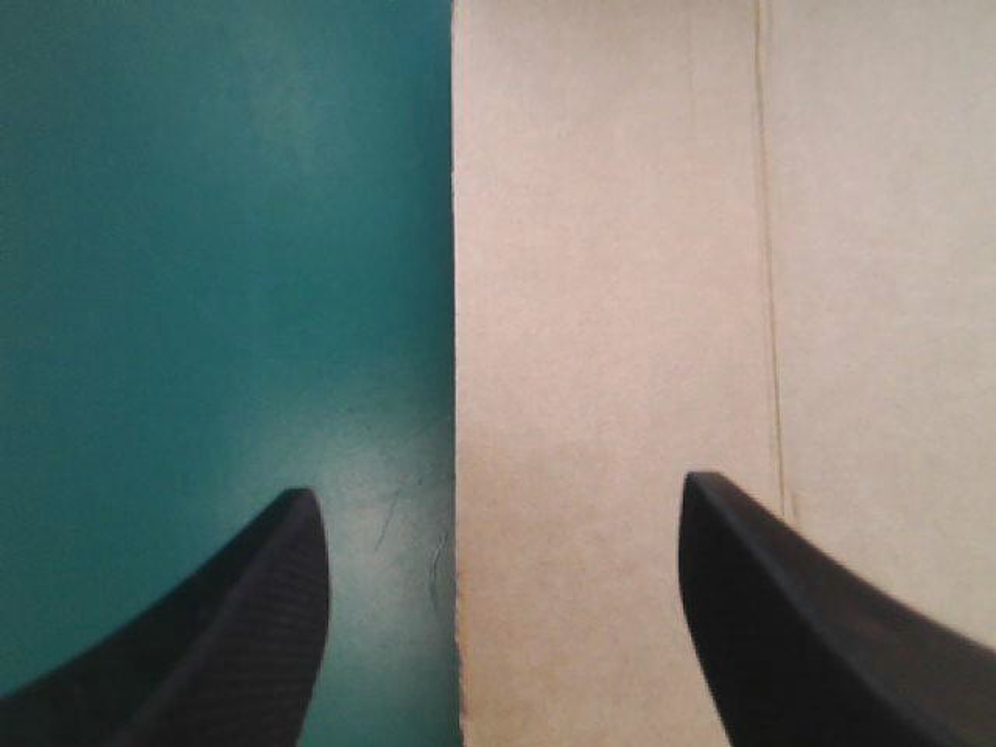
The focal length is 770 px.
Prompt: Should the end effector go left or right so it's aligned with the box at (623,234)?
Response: right

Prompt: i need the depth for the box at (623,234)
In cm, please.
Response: 26.3 centimeters

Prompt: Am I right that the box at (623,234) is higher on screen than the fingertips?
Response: yes

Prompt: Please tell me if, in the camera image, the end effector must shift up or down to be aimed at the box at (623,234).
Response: up

